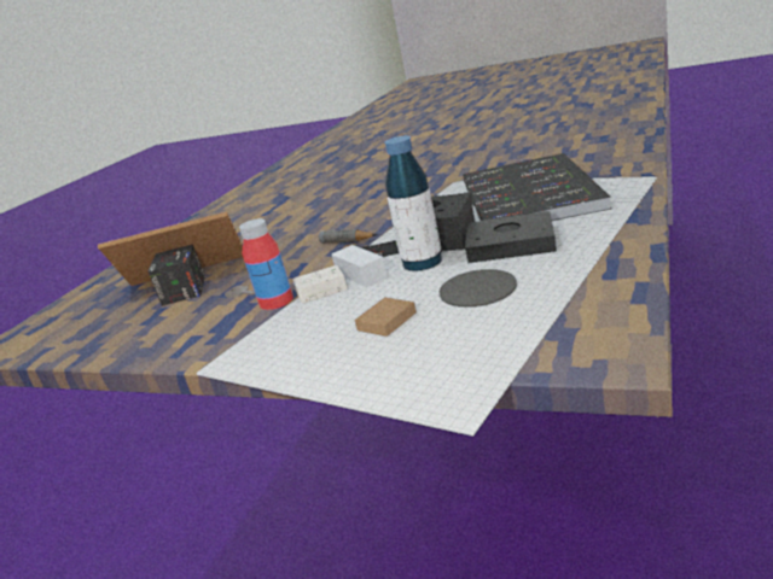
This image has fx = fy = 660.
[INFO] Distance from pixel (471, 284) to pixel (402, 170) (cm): 15.3 centimetres
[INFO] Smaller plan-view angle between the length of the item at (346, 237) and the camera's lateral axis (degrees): 23°
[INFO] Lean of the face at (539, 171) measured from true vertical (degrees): 90°
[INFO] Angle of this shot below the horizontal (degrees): 24°
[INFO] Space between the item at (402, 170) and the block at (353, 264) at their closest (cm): 2.6 centimetres
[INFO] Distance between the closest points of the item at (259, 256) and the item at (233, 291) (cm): 1.6 centimetres
